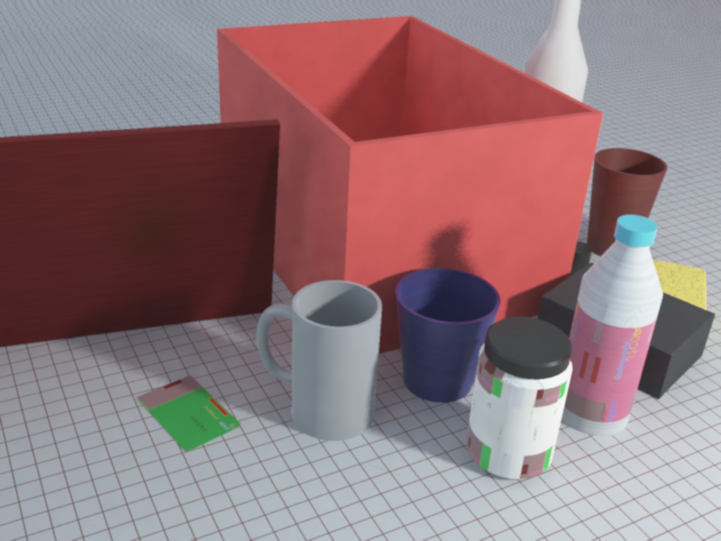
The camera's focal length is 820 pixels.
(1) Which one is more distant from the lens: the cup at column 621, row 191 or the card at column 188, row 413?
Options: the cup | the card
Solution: the cup
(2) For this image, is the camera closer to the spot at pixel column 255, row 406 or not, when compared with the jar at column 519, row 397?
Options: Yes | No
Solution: No
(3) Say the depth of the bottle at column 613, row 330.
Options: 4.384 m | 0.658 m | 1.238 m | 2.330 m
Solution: 0.658 m
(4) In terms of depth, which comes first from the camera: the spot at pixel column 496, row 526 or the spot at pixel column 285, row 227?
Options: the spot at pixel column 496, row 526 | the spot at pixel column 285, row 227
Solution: the spot at pixel column 496, row 526
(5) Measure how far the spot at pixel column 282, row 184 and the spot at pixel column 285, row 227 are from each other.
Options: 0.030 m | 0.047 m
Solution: 0.047 m
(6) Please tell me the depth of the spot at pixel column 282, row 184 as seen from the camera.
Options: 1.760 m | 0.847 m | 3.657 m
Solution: 0.847 m
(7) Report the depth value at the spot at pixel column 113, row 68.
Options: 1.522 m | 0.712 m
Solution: 1.522 m
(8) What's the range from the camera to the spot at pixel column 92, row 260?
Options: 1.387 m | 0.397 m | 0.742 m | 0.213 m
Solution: 0.742 m
